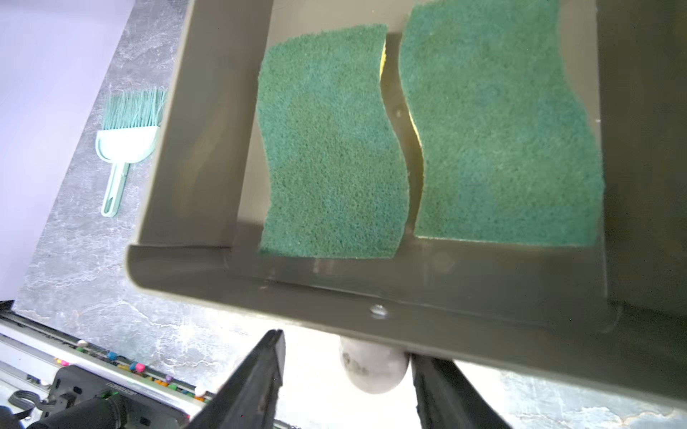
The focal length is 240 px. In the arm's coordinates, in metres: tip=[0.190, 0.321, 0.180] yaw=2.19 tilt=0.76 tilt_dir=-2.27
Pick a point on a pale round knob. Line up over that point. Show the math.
Pale round knob: at (371, 371)
Spot straight below the gripper: (345, 346)
Gap right in the image ~ 0.010 m
Gap up in the image ~ -0.005 m
Image right, in the arm's axes = (cos(yaw), sin(yaw)) = (cos(2.19), sin(2.19)) = (-0.580, 0.814)
Image up, in the arm's axes = (-sin(yaw), cos(yaw)) = (-0.814, -0.580)
Move = gap right * image right + gap up * image up = 0.010 * (-0.580, 0.814) + (-0.005) * (-0.814, -0.580) = (-0.002, 0.011) m
Target = tip + move = (0.190, 0.321) + (-0.002, 0.011) = (0.188, 0.332) m
Length of the move = sqrt((-0.002)**2 + 0.011**2) = 0.011 m
Lined up before the move (within 0.02 m)? 0.011 < 0.02, so yes
